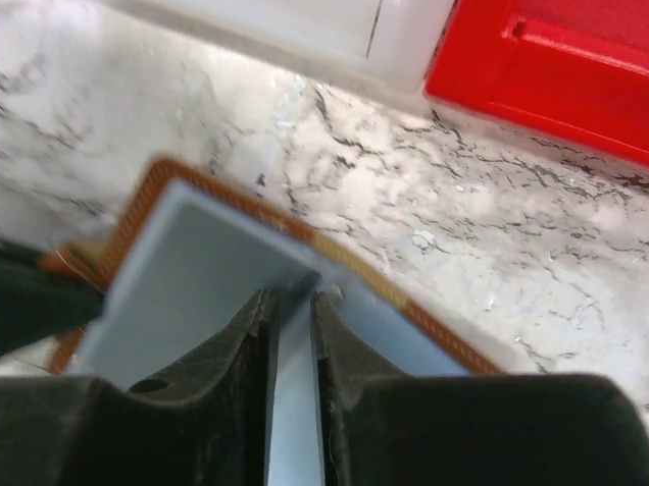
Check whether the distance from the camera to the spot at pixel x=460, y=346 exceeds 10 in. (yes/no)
no
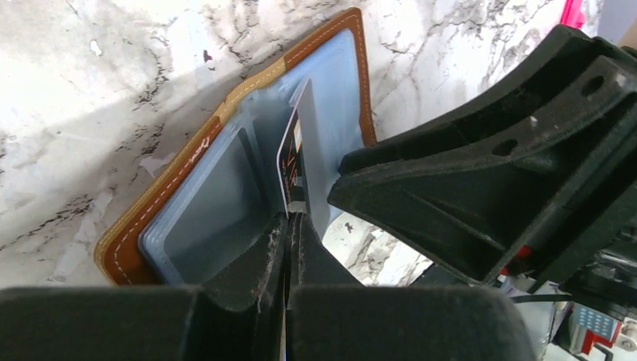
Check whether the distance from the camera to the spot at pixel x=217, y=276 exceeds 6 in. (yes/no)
no
